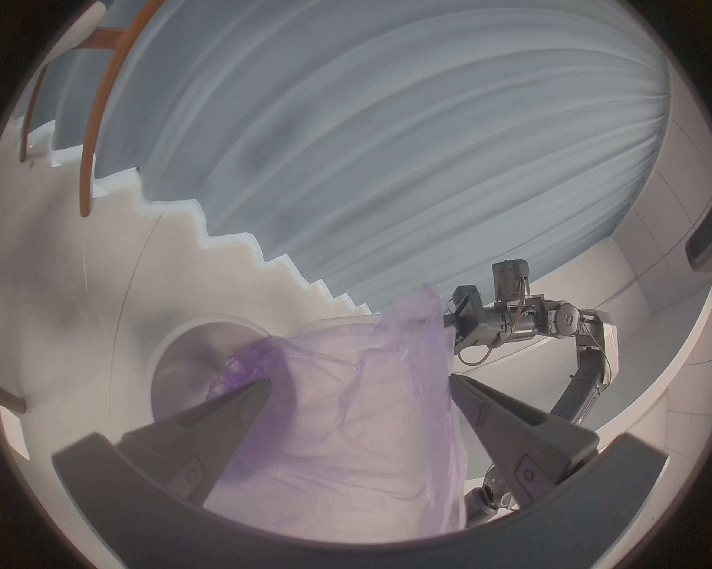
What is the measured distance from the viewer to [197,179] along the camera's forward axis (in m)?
0.364

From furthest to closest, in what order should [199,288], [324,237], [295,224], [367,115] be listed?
[324,237], [295,224], [199,288], [367,115]

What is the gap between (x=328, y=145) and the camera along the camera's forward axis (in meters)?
0.393

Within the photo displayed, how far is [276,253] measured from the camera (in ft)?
2.008

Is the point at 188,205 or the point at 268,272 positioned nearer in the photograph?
the point at 188,205

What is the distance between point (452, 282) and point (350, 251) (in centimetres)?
69.6

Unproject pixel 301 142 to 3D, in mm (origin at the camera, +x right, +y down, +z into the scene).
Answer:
(-108, -283, 317)

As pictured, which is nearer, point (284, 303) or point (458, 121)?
point (458, 121)

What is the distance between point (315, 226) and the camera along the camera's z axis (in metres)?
0.535

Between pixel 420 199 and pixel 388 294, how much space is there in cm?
60.9

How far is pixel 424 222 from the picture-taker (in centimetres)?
59.6

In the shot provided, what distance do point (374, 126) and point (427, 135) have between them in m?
0.137

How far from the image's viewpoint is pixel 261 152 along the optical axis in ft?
1.075

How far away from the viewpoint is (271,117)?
0.969 ft

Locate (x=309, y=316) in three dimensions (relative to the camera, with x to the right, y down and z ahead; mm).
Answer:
(-193, 132, 772)

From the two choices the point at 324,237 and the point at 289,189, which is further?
the point at 324,237

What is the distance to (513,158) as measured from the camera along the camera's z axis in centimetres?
42.9

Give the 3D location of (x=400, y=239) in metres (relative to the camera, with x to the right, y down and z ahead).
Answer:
(0.167, -0.171, 0.708)

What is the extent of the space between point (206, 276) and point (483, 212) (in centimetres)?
94.1

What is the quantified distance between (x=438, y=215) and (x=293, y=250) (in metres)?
0.531

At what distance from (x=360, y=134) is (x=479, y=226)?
0.568 m

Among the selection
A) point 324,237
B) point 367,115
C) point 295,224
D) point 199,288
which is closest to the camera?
point 367,115

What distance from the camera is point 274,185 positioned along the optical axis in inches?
17.56
